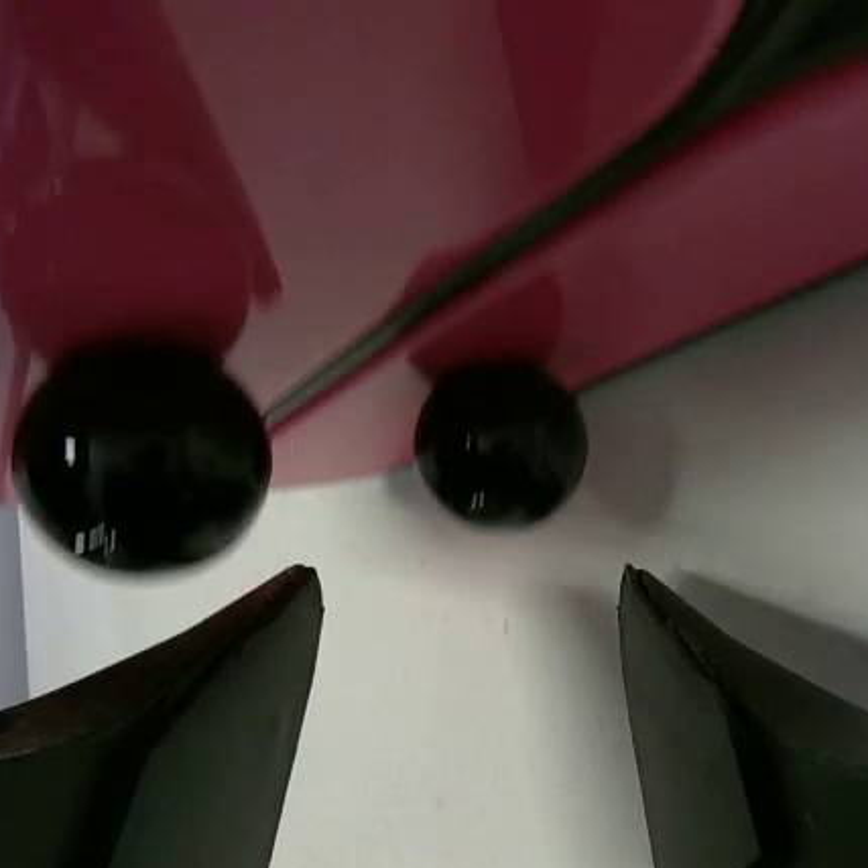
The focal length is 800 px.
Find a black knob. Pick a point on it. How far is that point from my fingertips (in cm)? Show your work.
Where the fingertips would meet: at (468, 589), depth ≈ 14.9 cm
Black knob: at (143, 452), depth ≈ 8.7 cm
Ahead = object depth - fingertip depth = 8.7 - 14.9 = -6.2 cm
Right of the fingertips ≈ -3.3 cm
Down from the fingertips ≈ -2.2 cm
Total distance = √(ahead² + right² + down²) = √((-6.2)² + (-3.3)² + (-2.2)²) = 7.4 cm
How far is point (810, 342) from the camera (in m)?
0.128
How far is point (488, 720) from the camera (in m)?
0.200
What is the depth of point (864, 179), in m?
0.087
